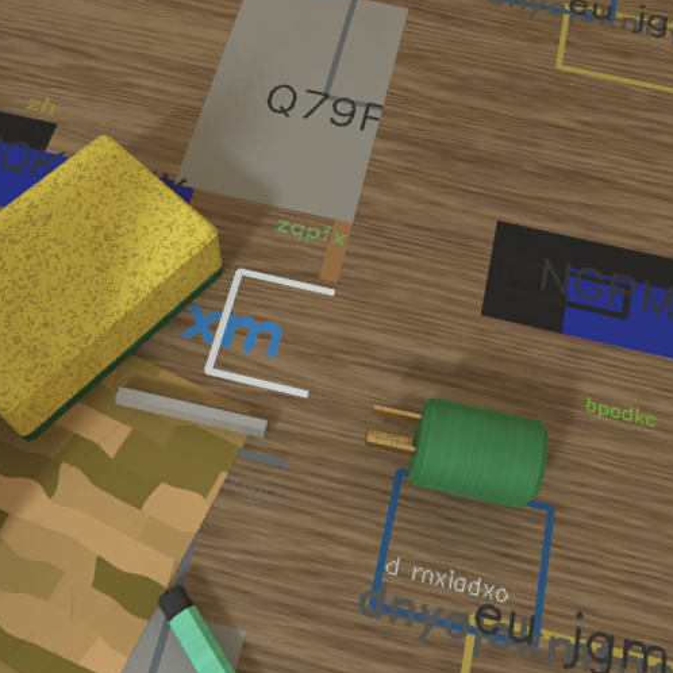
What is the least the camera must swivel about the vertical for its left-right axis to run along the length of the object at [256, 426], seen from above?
12°

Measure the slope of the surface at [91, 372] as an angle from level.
89°

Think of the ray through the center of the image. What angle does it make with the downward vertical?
24°

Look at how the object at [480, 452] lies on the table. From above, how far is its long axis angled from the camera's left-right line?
12°

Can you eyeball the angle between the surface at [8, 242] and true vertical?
90°

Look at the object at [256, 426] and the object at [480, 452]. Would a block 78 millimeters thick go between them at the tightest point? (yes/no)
no

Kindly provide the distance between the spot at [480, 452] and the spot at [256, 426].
86 millimeters

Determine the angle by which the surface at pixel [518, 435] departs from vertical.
83°

